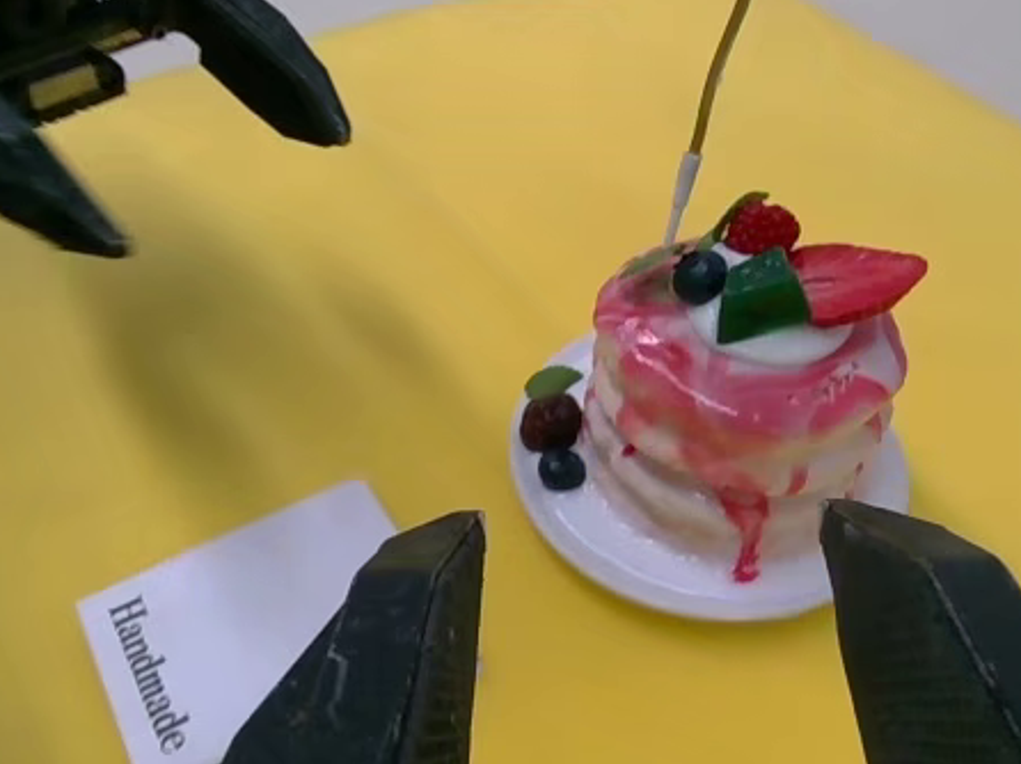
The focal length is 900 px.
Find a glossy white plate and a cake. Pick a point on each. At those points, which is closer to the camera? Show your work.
Glossy white plate: pixel (596, 536), depth: about 25.6 cm
Cake: pixel (749, 353), depth: about 21.9 cm
Comparison: 21.9 < 25.6
Answer: cake
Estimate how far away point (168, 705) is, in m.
0.226
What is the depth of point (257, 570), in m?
0.253
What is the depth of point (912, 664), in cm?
7.7
